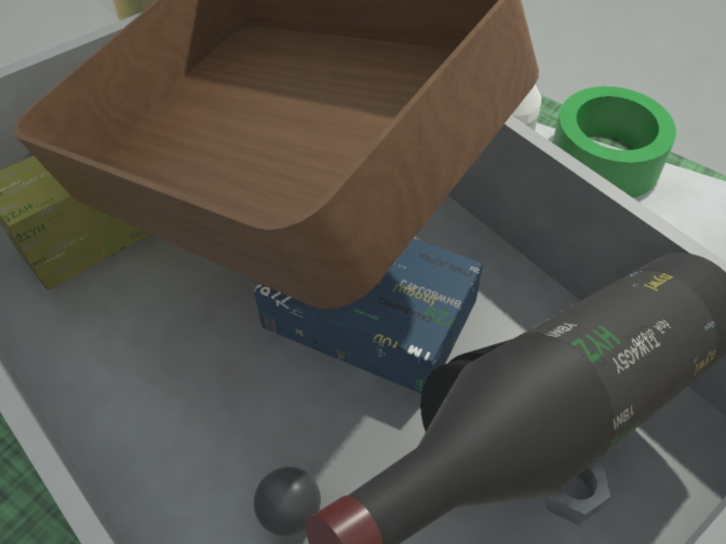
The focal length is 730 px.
**Depth check: is the bin at (286, 128) in front of point (121, 233) from the camera's point of view?
Options: Yes | No**
Yes

**In this picture, how far from the camera is point (680, 407)?
Options: 99.5 cm | 53.4 cm**
53.4 cm

**Looking at this photo, what's the depth of point (674, 304)?
Options: 120.3 cm | 41.0 cm | 84.0 cm | 58.7 cm**
41.0 cm

**Tell me the distance between the camera and point (59, 233).
Options: 58.2 cm | 93.5 cm | 150.3 cm**
58.2 cm

**From the camera's point of view, is point (461, 517) more than 90 cm away?
Options: Yes | No**
No

